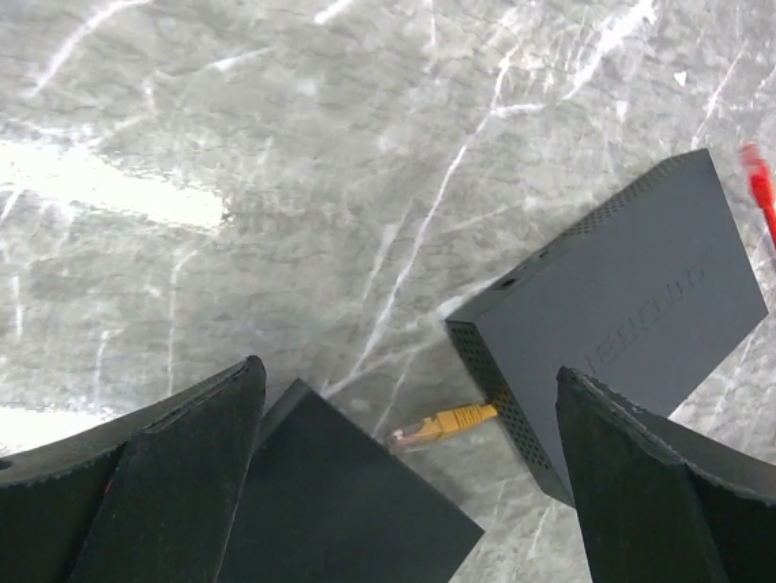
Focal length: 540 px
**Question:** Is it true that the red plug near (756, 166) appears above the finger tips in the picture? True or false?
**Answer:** true

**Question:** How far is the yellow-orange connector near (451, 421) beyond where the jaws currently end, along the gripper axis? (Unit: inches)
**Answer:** 1.1 in

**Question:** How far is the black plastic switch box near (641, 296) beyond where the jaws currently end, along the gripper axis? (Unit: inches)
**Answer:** 3.2 in

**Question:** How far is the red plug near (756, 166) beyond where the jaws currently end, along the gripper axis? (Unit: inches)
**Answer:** 7.4 in

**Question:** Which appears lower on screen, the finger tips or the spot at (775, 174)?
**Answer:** the finger tips

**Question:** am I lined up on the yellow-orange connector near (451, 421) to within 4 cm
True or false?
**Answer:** false

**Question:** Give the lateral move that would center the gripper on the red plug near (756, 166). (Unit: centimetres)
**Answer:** right 19.7 cm

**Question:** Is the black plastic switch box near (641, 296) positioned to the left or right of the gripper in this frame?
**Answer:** right

